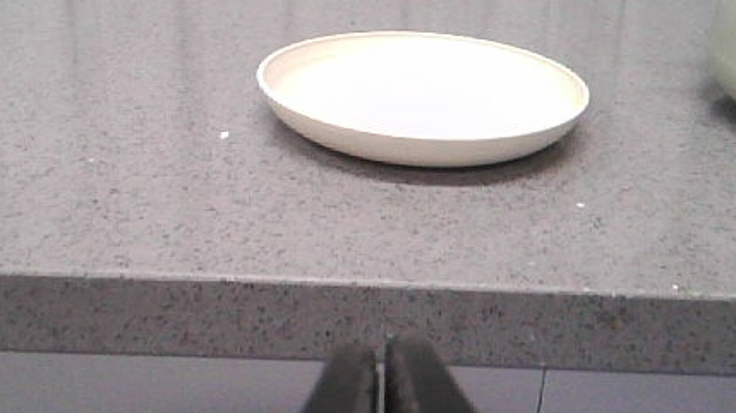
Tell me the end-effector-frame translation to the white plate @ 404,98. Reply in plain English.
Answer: The TCP reaches the white plate @ 404,98 after a tool-frame translation of 2.3 centimeters right, 7.8 centimeters down and 41.9 centimeters forward.
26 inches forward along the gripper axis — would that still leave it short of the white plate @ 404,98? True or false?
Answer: false
